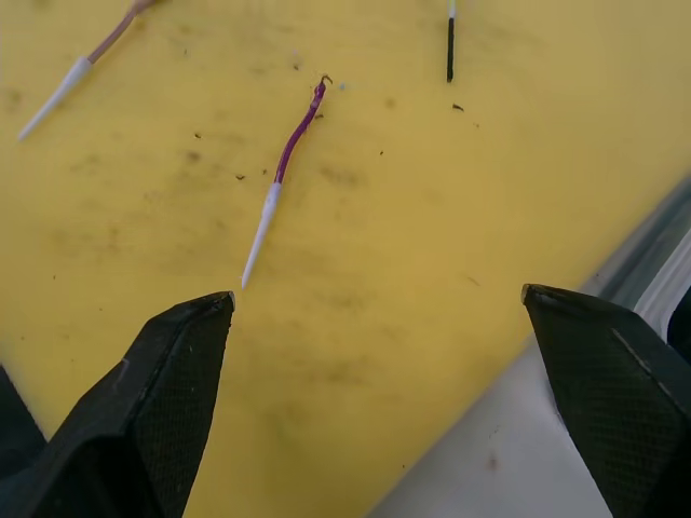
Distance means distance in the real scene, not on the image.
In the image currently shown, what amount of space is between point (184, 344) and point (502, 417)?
0.12 m

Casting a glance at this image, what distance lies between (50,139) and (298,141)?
0.10 m

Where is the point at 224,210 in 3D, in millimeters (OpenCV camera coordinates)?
(-47, -17, 163)

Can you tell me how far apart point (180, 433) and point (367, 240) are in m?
0.11

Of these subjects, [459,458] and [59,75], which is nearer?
[459,458]

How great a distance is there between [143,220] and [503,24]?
8.48 inches

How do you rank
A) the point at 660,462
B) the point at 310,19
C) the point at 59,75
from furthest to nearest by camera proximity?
the point at 310,19 > the point at 59,75 > the point at 660,462

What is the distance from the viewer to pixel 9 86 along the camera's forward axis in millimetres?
170

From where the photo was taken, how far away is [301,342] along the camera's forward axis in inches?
5.77

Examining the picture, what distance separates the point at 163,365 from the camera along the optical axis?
66mm

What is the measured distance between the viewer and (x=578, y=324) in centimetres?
8.0

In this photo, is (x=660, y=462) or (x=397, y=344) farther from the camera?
(x=397, y=344)

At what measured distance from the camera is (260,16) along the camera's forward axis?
0.678 ft

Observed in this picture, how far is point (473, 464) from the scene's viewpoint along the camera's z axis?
0.14 m

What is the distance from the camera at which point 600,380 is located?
7.3 cm

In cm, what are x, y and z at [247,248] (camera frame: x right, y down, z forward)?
(-3.7, -0.2, 15.8)

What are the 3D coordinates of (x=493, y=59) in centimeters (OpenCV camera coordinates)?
(7.8, -10.3, 22.0)

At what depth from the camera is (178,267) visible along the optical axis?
151mm

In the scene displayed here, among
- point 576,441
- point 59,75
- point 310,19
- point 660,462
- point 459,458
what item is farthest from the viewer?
point 310,19

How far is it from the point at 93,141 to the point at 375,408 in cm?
14.9

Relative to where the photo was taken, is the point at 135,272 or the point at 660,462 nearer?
the point at 660,462

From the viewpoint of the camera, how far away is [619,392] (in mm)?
68

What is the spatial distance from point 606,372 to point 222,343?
0.254 ft
